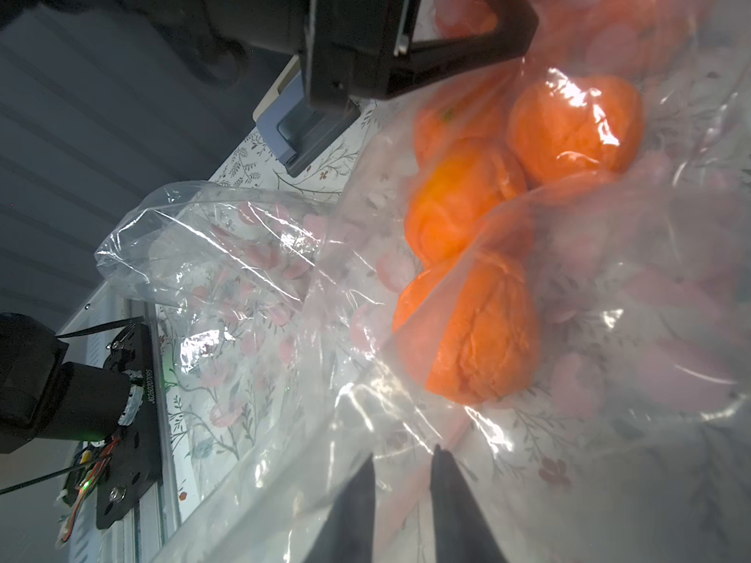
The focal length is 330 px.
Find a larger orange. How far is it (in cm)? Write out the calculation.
Position in the image: (477, 175)
Edge pixels: (408, 242), (507, 150)
Size in the image = √((507 - 408)² + (242 - 150)²) = 135 px
Real size ≈ 7.3 cm
Distance = focal length · real size / size in the image = 330 · 7.3 / 135 = 17.8 cm
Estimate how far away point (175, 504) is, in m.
0.26
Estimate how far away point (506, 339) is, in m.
0.14
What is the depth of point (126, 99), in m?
0.44
